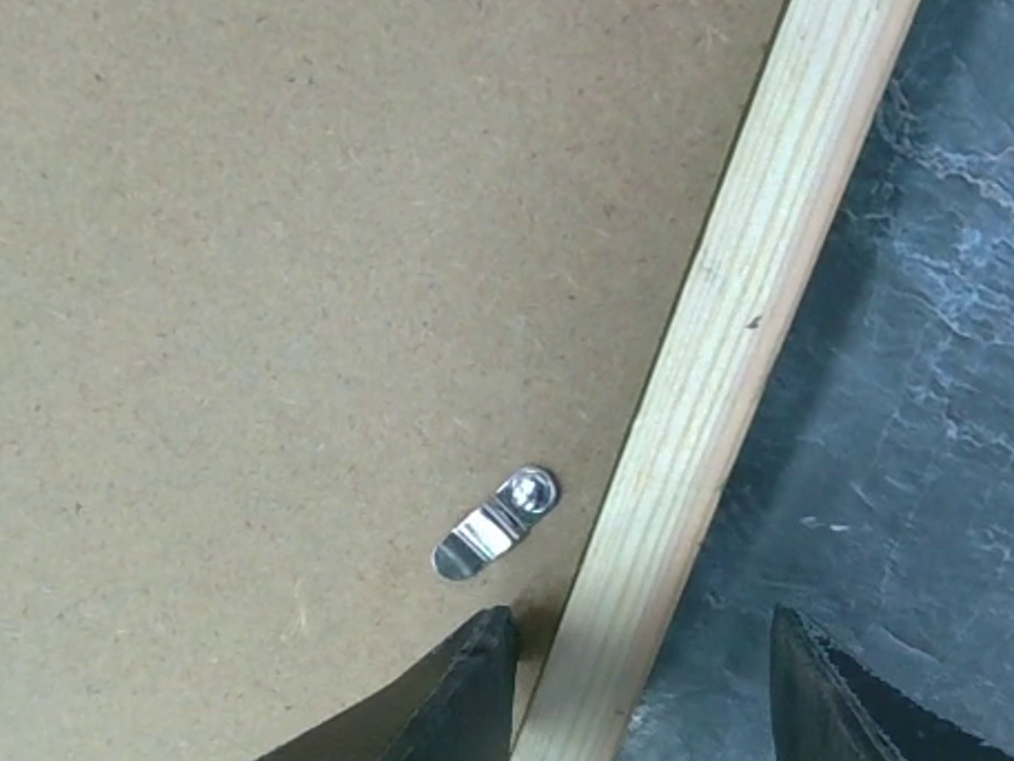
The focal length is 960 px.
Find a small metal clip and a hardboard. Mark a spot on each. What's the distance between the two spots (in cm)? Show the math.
Small metal clip: pixel (491, 529), depth ≈ 15.1 cm
Hardboard: pixel (205, 256), depth ≈ 14.8 cm
Gap in the image plane ≈ 6.1 cm
Depth gap = 15.1 - 14.8 = 0.3 cm
Straight-line distance = √(gap in the image plane² + depth gap²) = √(6.1² + 0.3²) = 6.1 cm
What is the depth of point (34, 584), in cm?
16.6
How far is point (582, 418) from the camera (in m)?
0.14
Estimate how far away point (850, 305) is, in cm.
14.6
